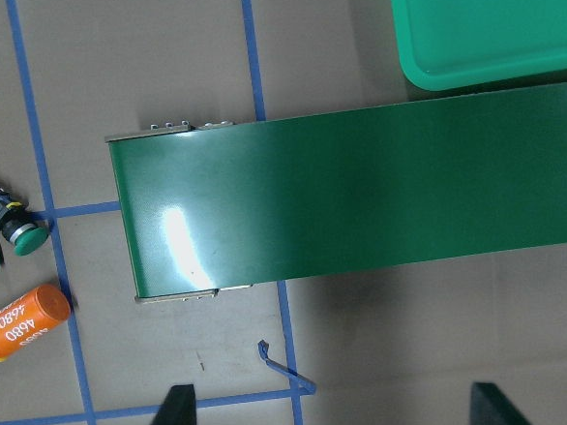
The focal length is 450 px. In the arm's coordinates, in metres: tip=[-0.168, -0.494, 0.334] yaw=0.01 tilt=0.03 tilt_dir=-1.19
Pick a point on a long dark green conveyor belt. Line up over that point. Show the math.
Long dark green conveyor belt: pixel (375, 193)
Where the gripper would land: (310, 251)
Gap right in the picture ≈ 0.062 m
Gap up in the picture ≈ 0.054 m
Picture right, in the arm's axes = (cos(yaw), sin(yaw)) = (cos(0.01), sin(0.01)) = (1.000, 0.010)
Picture up, in the arm's axes = (-sin(yaw), cos(yaw)) = (-0.010, 1.000)
Move = gap right · picture right + gap up · picture up = 0.062 · (1.000, 0.010) + 0.054 · (-0.010, 1.000) = (0.061, 0.055) m
Goal = tip + move = (-0.168, -0.494) + (0.061, 0.055) = (-0.107, -0.439) m
Length of the move = √(0.061² + 0.055²) = 0.082 m
Lined up before the move (within 0.02 m)? 0.082 ≥ 0.02, so no
